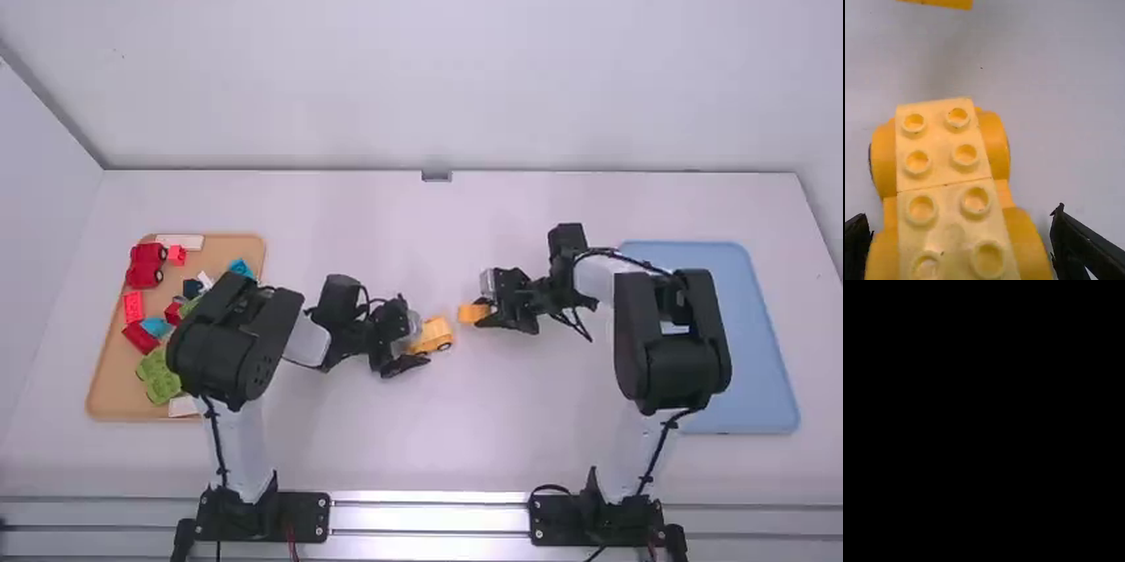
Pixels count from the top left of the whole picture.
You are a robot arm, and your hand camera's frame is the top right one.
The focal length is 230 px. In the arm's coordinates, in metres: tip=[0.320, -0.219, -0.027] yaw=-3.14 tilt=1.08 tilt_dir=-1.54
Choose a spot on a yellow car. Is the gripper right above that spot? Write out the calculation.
Yellow car: pixel (948, 183)
Where the gripper would land: (960, 224)
Gap right in the picture ≈ -0.002 m
Gap up in the picture ≈ 0.004 m
Picture right, in the arm's axes = (cos(yaw), sin(yaw)) = (cos(-3.14), sin(-3.14)) = (-1.000, -0.002)
Picture up, in the arm's axes = (-sin(yaw), cos(yaw)) = (0.002, -1.000)
Move = gap right × picture right + gap up × picture up = -0.002 × (-1.000, -0.002) + 0.004 × (0.002, -1.000) = (0.002, -0.004) m
New position = tip + move = (0.320, -0.219) + (0.002, -0.004) = (0.322, -0.223) m
Length of the move = √(0.002² + (-0.004)²) = 0.004 m
Lined up (within 0.02 m)? 0.004 < 0.02, so yes
